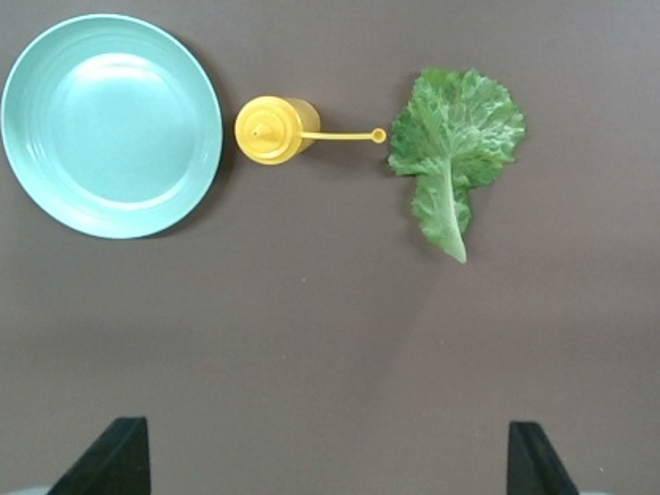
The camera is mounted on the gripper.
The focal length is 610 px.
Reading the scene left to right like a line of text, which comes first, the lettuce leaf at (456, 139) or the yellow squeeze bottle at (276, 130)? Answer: the yellow squeeze bottle
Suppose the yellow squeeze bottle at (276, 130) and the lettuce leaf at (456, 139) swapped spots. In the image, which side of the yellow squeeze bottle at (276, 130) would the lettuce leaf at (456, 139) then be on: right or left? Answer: left
